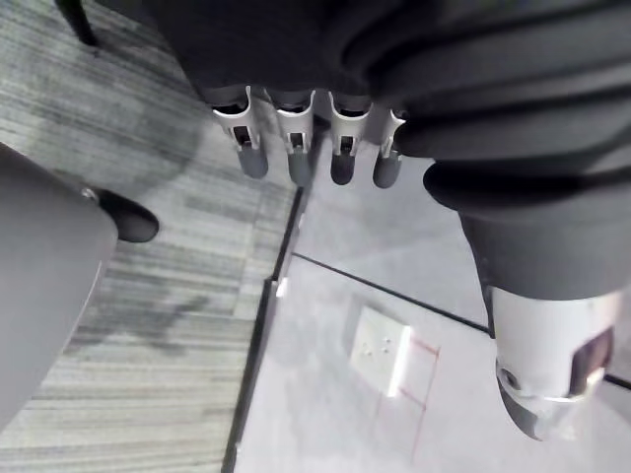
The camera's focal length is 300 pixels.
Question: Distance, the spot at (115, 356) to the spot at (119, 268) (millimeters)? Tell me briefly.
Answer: 166 mm or so.

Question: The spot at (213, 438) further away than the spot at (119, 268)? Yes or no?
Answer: Yes

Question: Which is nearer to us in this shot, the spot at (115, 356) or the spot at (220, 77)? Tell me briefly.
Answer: The closer one is the spot at (220, 77).

